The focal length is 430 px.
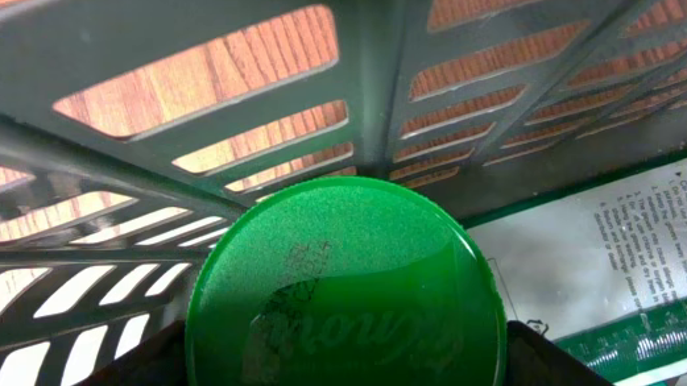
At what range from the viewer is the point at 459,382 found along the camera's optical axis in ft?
0.275

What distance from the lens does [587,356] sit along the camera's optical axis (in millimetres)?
159

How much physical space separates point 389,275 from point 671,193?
142 millimetres

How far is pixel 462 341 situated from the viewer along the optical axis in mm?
85

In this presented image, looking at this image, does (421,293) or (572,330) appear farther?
(572,330)

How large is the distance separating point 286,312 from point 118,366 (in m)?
0.031

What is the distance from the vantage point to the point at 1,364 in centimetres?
9.7

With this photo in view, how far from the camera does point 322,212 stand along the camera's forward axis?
0.089 meters

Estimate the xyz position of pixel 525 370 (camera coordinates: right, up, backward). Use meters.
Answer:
(0.036, -0.035, -0.084)

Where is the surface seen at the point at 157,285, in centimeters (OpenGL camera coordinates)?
(-6.6, -3.3, -15.1)

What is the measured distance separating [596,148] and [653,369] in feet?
0.281

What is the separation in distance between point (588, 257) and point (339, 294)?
12.2 cm

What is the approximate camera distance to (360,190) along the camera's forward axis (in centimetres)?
8.9

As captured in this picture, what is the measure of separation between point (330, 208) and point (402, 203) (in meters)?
0.015

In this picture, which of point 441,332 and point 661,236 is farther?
point 661,236

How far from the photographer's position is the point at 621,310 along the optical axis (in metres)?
0.161

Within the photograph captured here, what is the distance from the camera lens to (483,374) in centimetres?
8.3

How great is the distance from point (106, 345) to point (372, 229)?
0.337 feet

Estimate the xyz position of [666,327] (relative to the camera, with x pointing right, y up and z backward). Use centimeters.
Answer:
(12.2, -5.1, -16.0)

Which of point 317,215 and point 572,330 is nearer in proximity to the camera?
point 317,215

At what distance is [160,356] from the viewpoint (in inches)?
3.16
